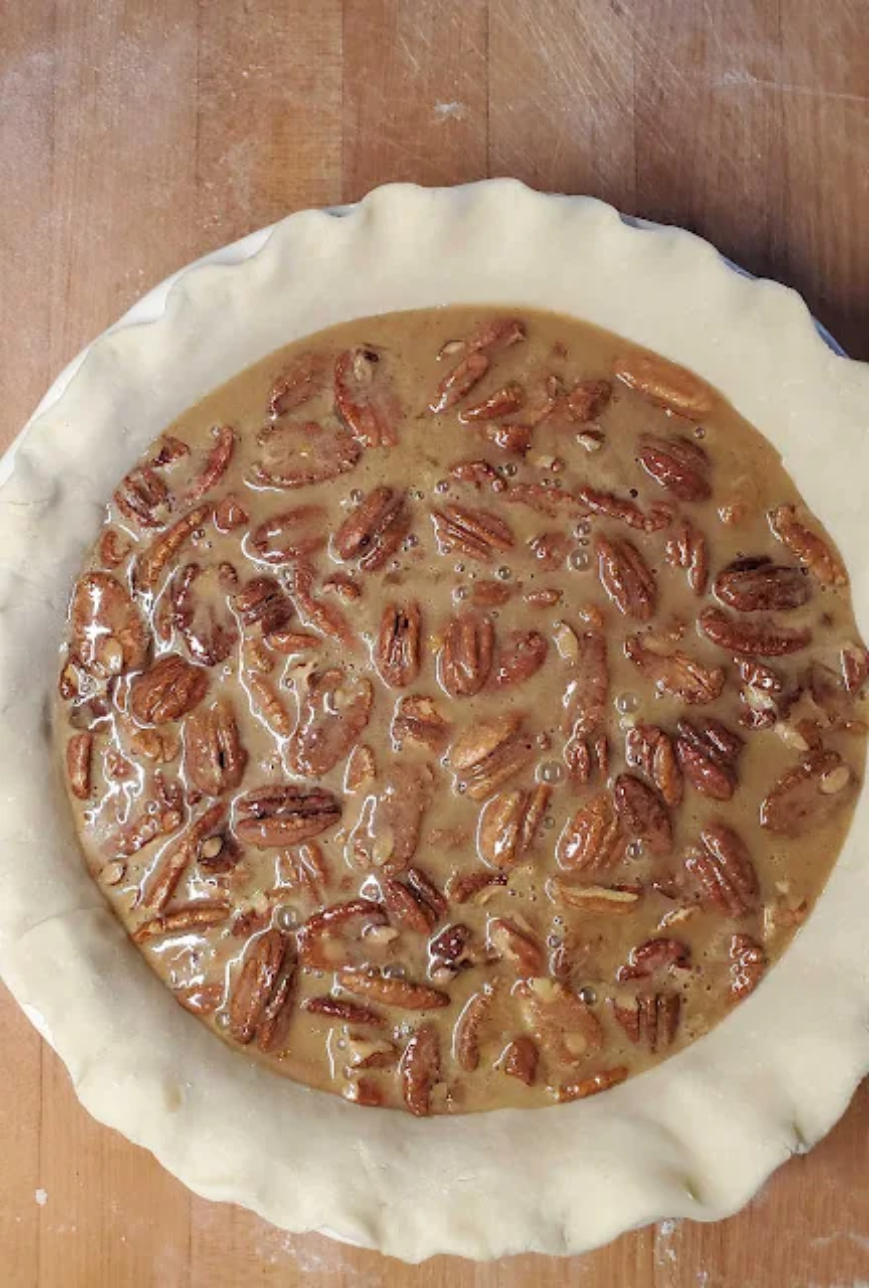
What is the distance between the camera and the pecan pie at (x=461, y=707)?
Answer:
It's about 531 millimetres away.
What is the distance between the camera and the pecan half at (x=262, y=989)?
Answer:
It's about 529 millimetres away.
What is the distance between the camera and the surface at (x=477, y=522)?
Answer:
It's about 530 millimetres away.
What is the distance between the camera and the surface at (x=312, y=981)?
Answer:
It's about 534 millimetres away.
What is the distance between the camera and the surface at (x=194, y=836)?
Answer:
It's about 534 millimetres away.
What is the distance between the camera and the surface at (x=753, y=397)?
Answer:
It's about 533 millimetres away.
